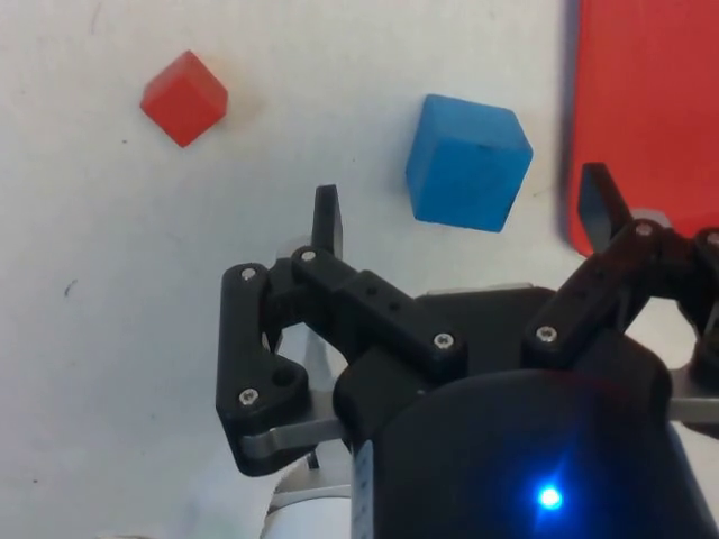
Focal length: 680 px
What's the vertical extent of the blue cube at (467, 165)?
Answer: 53 millimeters
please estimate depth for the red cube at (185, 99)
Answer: 330 millimeters
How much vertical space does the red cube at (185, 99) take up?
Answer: 30 millimeters
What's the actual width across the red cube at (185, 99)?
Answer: 37 millimeters
